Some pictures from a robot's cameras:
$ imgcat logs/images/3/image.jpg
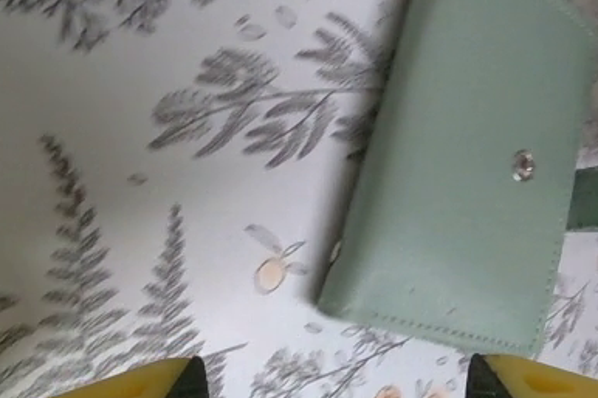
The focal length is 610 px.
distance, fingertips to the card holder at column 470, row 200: 78 mm
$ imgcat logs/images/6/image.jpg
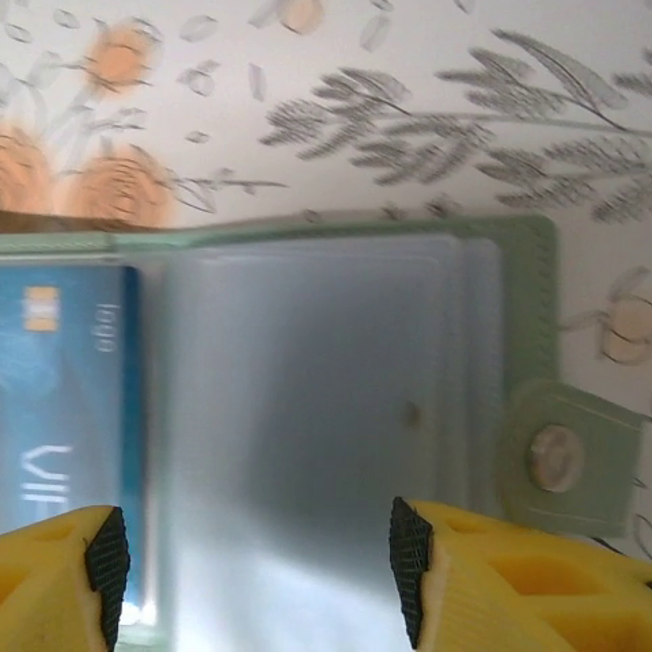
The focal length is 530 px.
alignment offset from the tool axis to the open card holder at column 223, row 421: left by 8 mm; up by 1 mm
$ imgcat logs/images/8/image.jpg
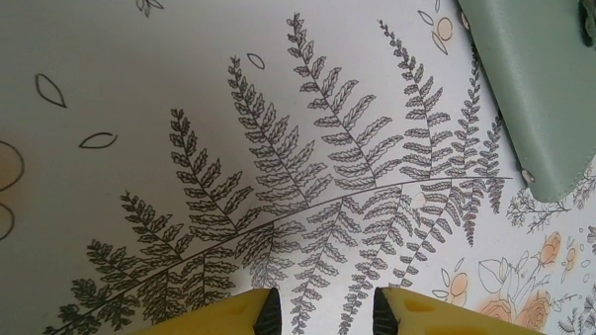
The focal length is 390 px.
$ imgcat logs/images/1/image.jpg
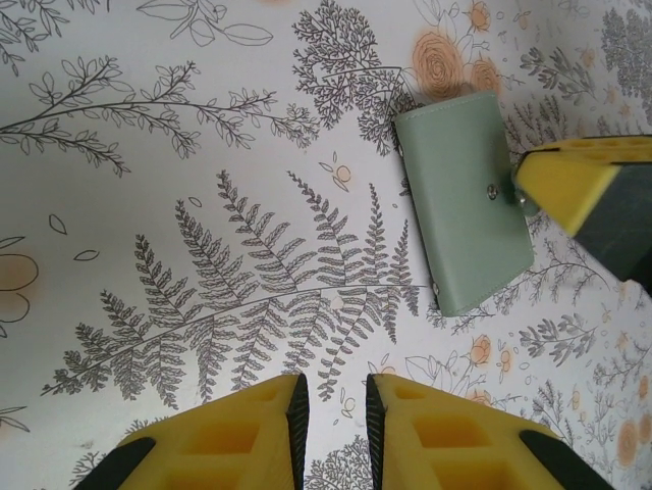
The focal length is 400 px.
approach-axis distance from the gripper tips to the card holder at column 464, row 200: 122 mm
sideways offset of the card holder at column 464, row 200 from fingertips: right by 66 mm
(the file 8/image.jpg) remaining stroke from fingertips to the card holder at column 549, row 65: 70 mm
